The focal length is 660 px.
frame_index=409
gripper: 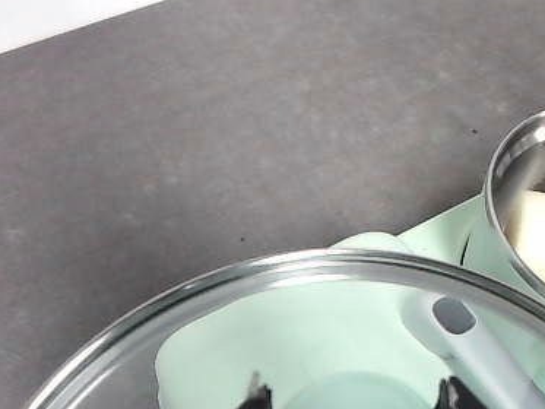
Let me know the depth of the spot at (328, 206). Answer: 20.5 in or so.
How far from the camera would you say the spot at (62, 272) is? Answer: It's about 19.5 in away.
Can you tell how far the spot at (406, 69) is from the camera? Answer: Approximately 24.0 in.
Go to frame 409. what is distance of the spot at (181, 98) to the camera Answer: About 23.6 in from the camera.
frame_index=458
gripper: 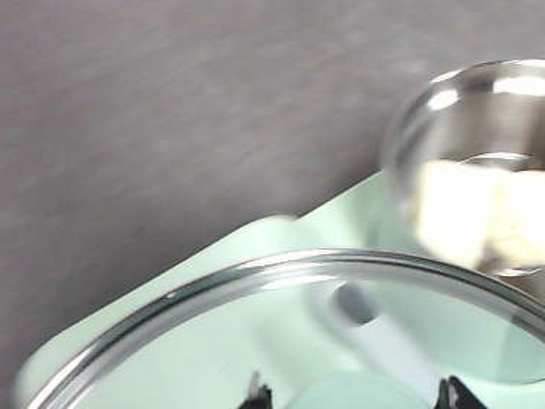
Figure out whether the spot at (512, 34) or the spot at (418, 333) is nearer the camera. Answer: It's the spot at (418, 333).
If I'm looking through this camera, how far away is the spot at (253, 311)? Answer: The depth is 13.3 in.
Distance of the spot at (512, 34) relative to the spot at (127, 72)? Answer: Straight line: 13.0 in.
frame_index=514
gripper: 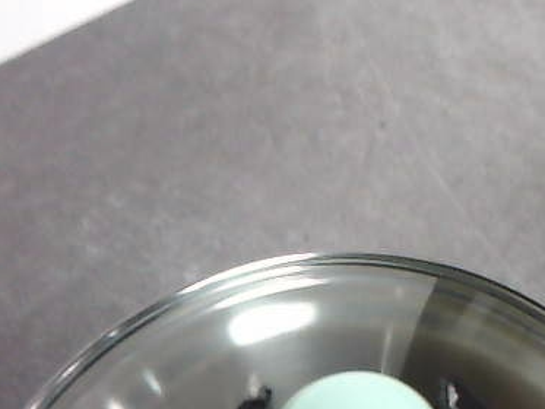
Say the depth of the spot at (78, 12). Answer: Maybe 23.8 in.
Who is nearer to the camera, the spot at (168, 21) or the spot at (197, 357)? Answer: Pretty sure it's the spot at (197, 357).
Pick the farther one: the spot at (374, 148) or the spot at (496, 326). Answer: Farther: the spot at (374, 148)
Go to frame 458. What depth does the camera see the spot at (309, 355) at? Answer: I'd estimate 12.7 in.
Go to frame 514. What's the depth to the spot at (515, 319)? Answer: About 6.5 in from the camera.
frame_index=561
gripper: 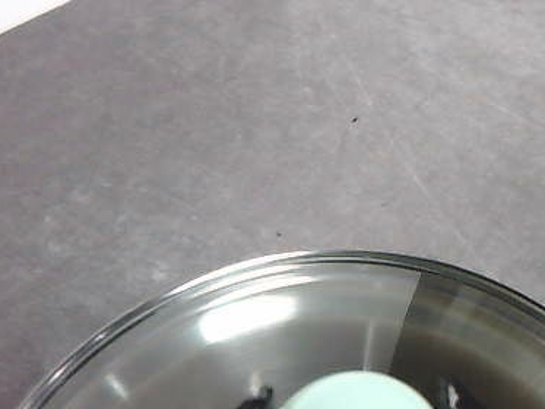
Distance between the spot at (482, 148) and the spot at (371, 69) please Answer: It's about 4.8 in.
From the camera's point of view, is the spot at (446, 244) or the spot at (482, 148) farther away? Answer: The farther one is the spot at (482, 148).
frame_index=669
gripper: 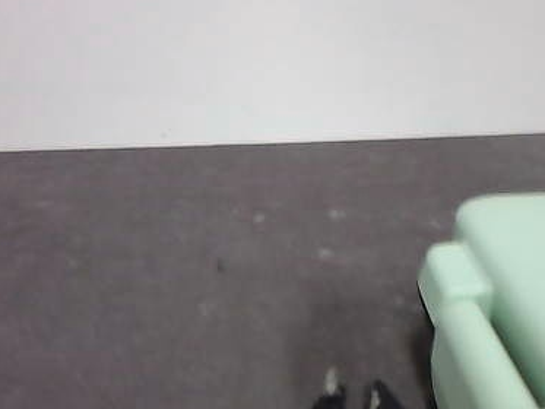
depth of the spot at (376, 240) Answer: The depth is 19.7 in.
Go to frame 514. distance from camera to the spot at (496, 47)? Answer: About 21.7 in from the camera.
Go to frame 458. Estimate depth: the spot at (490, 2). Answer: It's about 23.9 in away.
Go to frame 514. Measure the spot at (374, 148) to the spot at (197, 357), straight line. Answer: About 12.3 in.
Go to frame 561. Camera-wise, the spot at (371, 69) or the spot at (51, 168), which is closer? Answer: The spot at (51, 168) is nearer.
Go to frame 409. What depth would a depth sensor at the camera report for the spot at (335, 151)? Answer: It's about 21.8 in away.
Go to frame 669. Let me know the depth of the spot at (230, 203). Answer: Depth: 22.6 in.
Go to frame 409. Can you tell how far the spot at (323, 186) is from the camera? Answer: Roughly 21.0 in from the viewpoint.
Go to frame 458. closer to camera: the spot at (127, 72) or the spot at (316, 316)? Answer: That would be the spot at (316, 316).
